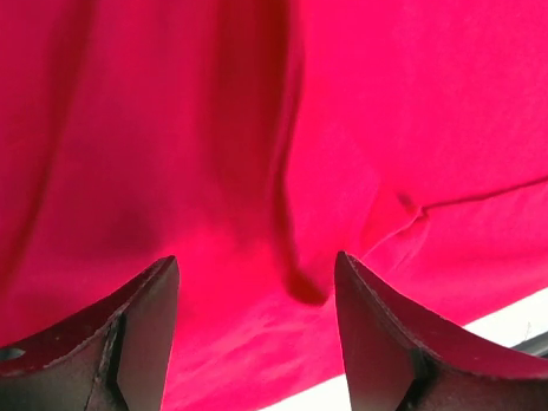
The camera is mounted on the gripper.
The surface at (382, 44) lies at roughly 19 cm from the camera.
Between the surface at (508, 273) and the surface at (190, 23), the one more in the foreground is the surface at (190, 23).
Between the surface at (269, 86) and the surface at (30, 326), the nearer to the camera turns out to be the surface at (30, 326).
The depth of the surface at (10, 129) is 12 cm.
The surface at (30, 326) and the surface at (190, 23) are 11 cm apart.
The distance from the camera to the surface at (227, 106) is 16 cm.
